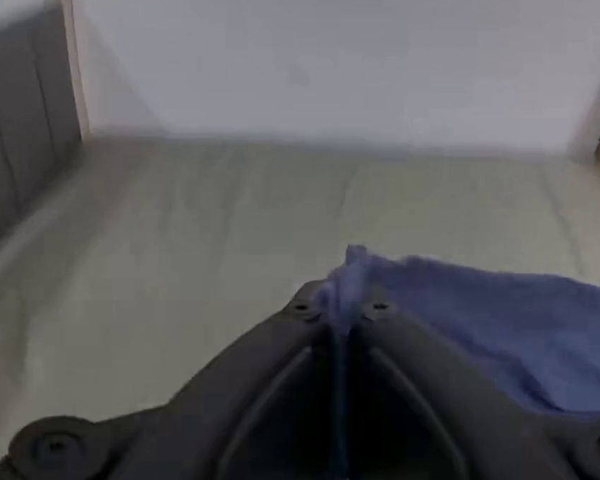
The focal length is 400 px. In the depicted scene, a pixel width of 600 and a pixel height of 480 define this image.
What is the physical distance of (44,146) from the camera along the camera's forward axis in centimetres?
80.0

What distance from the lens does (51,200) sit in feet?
2.55

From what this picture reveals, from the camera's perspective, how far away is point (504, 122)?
0.97 meters

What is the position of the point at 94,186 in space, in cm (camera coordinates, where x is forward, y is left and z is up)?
(82.4, 45.4, 9.3)

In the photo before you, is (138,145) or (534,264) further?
(138,145)

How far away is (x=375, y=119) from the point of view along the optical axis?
3.211 ft

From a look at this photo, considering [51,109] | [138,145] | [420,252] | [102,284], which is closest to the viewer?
[102,284]

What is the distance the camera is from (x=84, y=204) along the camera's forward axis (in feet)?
2.54

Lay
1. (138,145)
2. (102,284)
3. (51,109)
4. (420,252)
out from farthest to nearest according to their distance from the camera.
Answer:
1. (138,145)
2. (51,109)
3. (420,252)
4. (102,284)

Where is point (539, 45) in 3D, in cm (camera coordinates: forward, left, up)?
(82.3, -61.6, 46.4)

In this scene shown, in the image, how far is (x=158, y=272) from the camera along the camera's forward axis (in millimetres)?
660

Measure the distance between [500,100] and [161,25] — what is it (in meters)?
0.89

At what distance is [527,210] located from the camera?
2.646 feet

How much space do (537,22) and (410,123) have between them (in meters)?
0.43

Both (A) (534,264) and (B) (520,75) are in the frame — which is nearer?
(A) (534,264)

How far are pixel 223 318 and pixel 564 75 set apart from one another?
1023 millimetres

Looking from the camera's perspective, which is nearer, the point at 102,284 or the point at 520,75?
the point at 102,284

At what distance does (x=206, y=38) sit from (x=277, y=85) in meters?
0.21

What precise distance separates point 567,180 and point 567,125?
0.679 ft

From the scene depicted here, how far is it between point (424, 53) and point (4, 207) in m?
1.00

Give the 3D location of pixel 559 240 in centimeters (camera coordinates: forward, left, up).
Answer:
(72.9, -52.5, -3.2)

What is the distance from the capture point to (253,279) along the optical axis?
0.66 meters

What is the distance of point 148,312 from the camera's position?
59.8 cm
